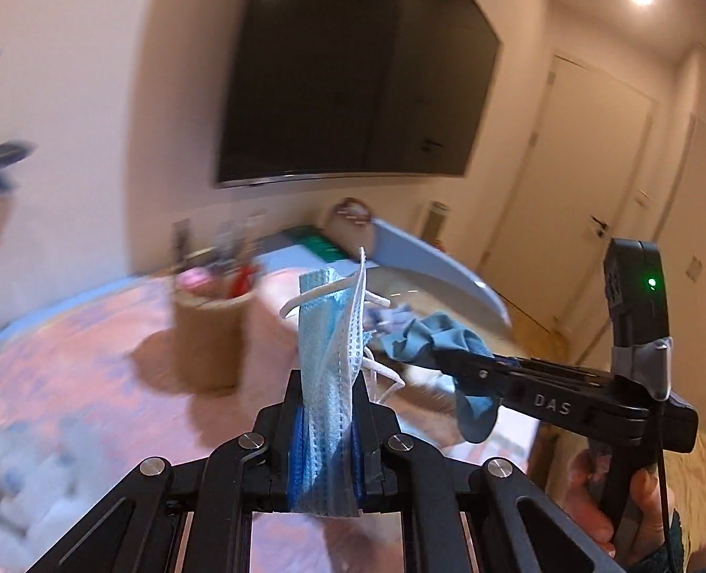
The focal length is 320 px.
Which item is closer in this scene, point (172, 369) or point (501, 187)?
point (172, 369)

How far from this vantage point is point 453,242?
185.2cm

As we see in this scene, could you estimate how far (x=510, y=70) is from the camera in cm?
118.3

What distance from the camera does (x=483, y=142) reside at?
135.6 centimetres

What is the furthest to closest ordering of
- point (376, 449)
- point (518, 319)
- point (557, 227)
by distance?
1. point (518, 319)
2. point (557, 227)
3. point (376, 449)

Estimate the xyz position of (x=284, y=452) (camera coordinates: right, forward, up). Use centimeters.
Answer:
(-1.7, 7.4, -4.3)

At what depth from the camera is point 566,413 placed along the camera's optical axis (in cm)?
11.4

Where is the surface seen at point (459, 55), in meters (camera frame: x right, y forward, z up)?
(0.278, 0.625, 0.574)

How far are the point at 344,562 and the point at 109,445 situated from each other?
0.23 meters

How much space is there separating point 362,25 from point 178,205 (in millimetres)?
394

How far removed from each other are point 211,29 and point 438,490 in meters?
0.49

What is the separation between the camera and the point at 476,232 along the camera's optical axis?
7.132 feet

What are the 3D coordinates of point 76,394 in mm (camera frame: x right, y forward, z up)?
(-275, 222, -108)

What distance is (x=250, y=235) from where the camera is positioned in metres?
0.26

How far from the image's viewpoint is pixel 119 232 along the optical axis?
0.36m

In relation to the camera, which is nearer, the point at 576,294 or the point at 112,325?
the point at 112,325

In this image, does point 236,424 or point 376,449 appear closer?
point 376,449

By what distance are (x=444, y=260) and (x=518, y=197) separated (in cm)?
205.1

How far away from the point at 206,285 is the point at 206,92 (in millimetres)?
304

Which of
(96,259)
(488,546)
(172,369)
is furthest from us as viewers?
(96,259)

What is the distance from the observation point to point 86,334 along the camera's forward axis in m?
0.28

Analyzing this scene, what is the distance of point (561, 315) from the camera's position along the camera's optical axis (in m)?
2.18

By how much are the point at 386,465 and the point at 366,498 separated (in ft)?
0.04
